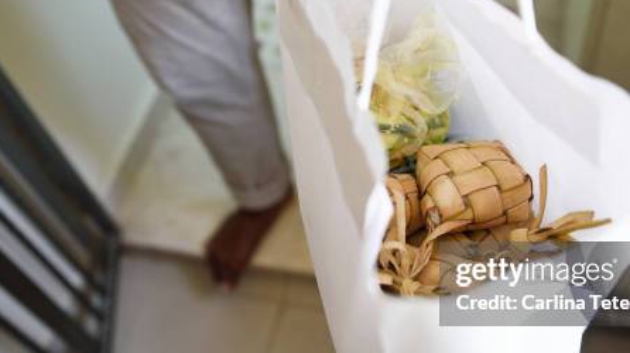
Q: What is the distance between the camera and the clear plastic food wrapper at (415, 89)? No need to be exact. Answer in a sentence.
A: The camera is 61 centimeters from the clear plastic food wrapper at (415, 89).
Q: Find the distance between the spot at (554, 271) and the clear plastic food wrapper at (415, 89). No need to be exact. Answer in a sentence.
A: I get 20 centimeters.
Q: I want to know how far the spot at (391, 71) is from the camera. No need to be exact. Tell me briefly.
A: 63 centimeters or so.
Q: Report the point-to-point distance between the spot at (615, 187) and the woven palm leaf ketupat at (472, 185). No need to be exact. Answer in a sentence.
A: I get 10 centimeters.
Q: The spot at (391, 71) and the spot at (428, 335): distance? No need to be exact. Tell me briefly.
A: 24 centimeters
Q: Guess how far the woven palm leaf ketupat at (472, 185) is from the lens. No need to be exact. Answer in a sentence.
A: I'd estimate 56 centimeters.
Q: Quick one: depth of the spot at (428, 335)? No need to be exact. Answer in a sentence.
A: I'd say 50 centimeters.
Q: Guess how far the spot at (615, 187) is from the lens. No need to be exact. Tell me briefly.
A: Depth: 51 centimeters.
